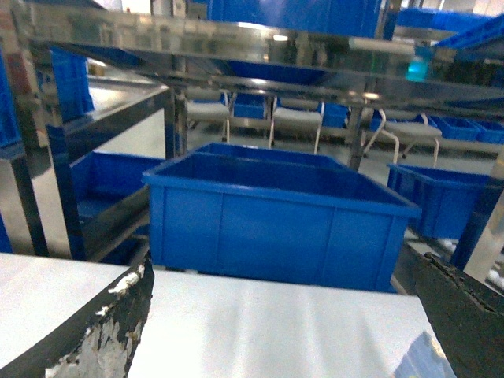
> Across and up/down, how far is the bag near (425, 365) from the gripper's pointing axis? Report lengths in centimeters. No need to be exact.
right: 11 centimeters / down: 15 centimeters
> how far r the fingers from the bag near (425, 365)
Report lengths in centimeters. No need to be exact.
19 centimeters
